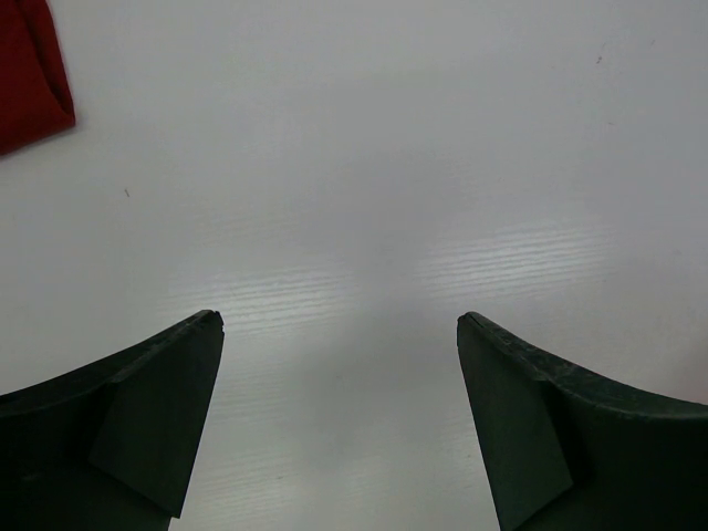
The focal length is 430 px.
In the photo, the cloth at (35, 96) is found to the left of the gripper.
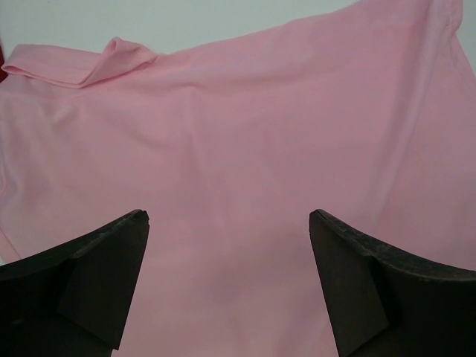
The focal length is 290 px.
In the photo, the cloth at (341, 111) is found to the right of the gripper.
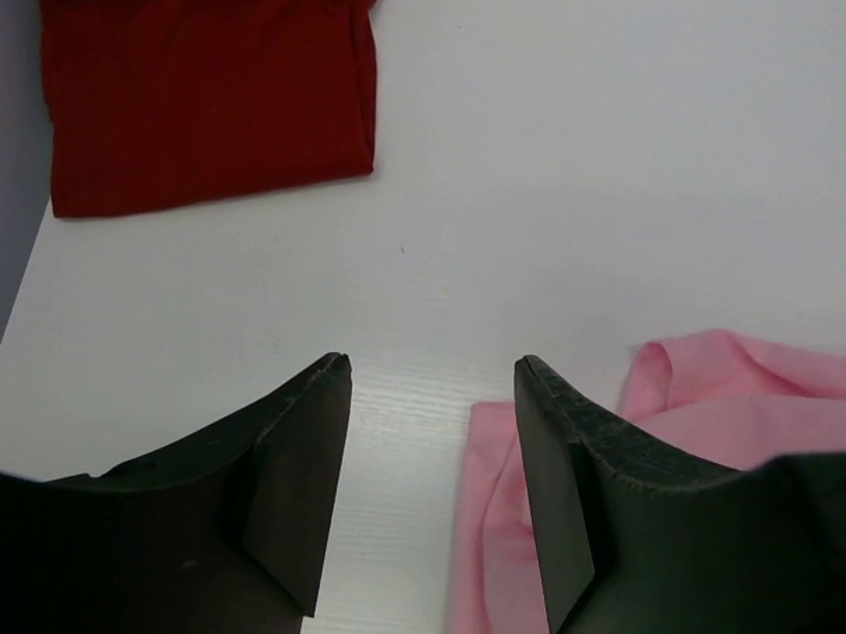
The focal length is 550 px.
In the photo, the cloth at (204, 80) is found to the left of the gripper.
